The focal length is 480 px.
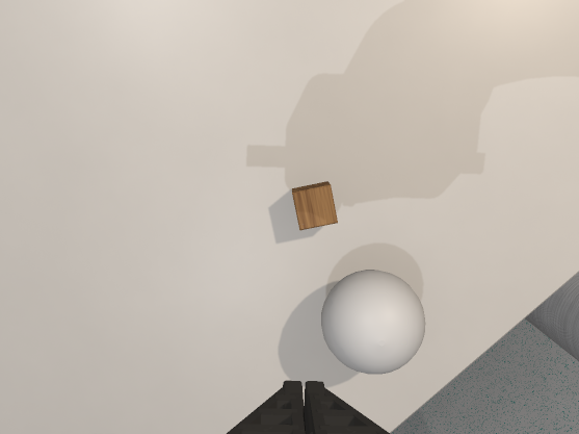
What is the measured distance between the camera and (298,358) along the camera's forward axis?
0.351 m

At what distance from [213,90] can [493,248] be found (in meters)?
0.221

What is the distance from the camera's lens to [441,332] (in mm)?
347

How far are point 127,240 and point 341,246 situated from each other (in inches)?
5.95

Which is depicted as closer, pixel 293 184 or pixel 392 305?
pixel 392 305

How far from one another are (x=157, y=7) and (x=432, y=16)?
17.7 cm

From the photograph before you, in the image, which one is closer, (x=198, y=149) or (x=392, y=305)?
(x=392, y=305)

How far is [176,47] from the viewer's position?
31.3 centimetres

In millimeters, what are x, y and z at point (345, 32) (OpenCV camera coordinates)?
(36, -119, 312)

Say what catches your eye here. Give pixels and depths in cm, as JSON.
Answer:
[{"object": "ball", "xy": [373, 322], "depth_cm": 27.8}, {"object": "cube", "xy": [314, 205], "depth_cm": 30.6}]

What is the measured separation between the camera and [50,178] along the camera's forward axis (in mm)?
328

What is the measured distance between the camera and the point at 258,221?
33.3 centimetres

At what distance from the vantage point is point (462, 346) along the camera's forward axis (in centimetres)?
34.9

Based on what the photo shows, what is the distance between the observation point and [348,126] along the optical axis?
0.322 meters

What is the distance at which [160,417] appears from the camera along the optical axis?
1.180ft

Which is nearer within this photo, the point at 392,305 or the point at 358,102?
the point at 392,305

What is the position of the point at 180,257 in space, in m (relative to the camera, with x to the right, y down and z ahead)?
(-0.078, 0.029, 0.338)

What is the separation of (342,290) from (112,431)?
21.6 centimetres
